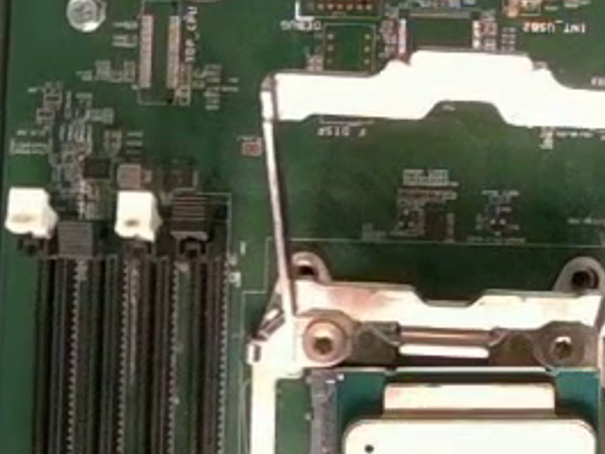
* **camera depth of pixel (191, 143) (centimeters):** 18.8
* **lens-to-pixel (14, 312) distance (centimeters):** 19.3
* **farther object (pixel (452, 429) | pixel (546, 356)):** pixel (546, 356)
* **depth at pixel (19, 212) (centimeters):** 17.4
